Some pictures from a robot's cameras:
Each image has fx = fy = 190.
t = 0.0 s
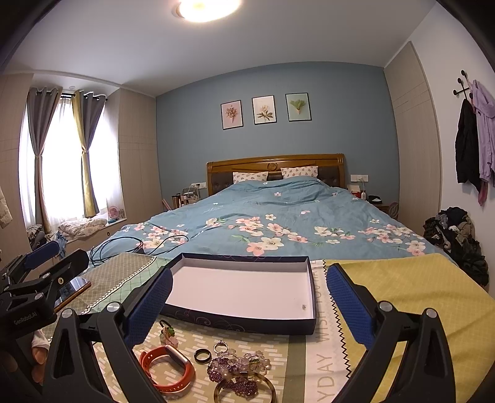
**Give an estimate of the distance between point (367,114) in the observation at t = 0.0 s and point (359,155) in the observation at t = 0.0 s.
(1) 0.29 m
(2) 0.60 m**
2

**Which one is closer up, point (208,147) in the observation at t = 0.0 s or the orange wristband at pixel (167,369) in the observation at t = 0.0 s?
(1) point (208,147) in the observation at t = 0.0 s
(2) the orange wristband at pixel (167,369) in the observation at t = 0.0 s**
2

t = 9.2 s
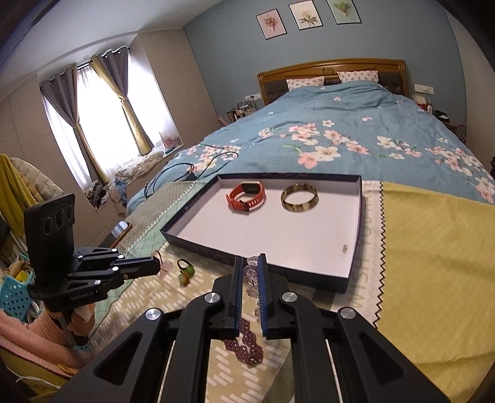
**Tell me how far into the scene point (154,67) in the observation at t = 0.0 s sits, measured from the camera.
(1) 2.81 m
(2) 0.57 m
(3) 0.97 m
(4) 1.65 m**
4

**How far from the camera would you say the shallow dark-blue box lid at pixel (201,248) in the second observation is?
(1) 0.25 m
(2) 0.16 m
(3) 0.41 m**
1

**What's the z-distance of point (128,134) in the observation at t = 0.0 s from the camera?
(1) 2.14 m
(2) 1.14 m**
1

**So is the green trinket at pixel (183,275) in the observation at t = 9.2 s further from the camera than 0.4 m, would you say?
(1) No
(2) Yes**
1

